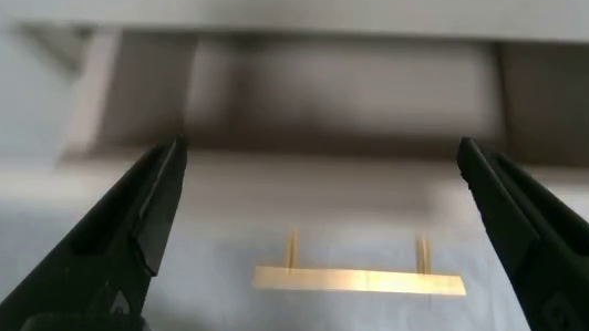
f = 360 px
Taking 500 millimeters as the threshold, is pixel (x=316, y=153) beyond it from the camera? no
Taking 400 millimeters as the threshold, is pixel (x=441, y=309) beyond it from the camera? yes
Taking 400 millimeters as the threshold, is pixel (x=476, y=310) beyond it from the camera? yes
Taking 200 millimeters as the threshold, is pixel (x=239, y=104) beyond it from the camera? yes
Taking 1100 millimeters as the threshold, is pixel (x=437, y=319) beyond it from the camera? no
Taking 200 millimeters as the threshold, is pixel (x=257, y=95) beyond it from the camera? yes
